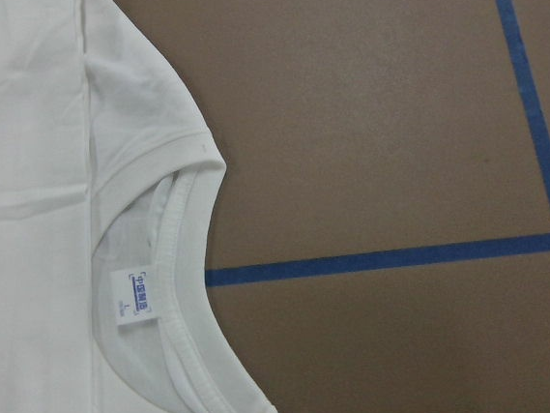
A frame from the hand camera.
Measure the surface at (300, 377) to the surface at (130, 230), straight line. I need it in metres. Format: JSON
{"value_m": 0.130}

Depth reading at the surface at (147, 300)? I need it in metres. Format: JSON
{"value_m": 0.255}

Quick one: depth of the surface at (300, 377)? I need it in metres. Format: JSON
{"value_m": 0.240}

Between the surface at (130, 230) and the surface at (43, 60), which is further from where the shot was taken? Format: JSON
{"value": "surface at (43, 60)"}

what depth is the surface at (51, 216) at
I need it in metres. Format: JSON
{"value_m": 0.277}

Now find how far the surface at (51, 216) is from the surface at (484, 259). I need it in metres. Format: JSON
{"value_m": 0.258}

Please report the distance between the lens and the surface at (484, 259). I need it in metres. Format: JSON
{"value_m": 0.249}

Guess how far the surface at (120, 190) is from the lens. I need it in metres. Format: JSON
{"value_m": 0.278}

